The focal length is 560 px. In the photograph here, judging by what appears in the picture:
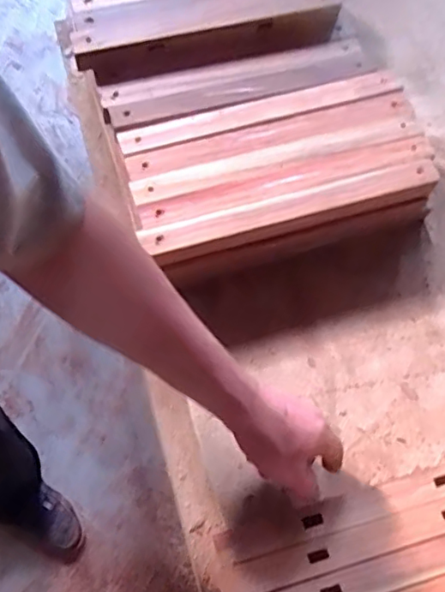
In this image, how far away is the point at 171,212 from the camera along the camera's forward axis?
56.9 cm

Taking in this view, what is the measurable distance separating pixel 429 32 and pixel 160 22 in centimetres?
38.3

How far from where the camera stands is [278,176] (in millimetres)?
594

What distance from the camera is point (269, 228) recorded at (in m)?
0.58

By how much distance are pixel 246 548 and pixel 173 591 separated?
72.4 centimetres

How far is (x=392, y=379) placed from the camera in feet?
2.02

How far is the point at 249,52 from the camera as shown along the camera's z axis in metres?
0.71

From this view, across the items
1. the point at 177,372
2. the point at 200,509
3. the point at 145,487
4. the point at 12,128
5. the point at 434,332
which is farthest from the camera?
the point at 145,487

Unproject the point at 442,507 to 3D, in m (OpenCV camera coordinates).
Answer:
(0.211, 0.204, 0.541)

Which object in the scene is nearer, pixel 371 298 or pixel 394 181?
pixel 394 181

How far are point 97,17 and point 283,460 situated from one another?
527 millimetres

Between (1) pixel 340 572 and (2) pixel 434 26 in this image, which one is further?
(2) pixel 434 26

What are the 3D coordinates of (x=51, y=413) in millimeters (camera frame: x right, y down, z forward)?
(-394, 272, 1270)

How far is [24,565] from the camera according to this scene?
3.757 ft

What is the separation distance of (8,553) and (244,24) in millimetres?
1094

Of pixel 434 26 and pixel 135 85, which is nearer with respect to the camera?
pixel 135 85

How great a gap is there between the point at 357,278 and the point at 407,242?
79mm

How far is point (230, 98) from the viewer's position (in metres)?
0.66

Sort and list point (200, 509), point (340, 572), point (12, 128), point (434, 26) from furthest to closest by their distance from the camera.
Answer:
point (434, 26) → point (200, 509) → point (340, 572) → point (12, 128)

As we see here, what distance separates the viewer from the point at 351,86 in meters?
0.64

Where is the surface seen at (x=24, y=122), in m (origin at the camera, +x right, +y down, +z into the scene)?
(-0.119, -0.103, 0.338)

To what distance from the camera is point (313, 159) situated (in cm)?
60.5

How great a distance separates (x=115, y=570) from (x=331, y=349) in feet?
2.69
